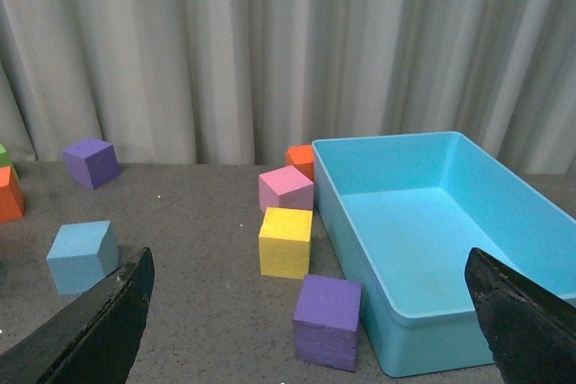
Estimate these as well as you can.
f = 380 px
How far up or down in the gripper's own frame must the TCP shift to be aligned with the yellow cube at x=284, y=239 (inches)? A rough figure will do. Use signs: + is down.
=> +9
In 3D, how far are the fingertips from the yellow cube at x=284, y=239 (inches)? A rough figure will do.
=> 14
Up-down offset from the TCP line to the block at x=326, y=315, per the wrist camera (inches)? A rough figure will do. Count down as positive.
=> +9
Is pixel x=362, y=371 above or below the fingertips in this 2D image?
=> below
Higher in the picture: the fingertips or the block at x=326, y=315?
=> the fingertips
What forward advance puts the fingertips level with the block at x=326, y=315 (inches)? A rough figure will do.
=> 6
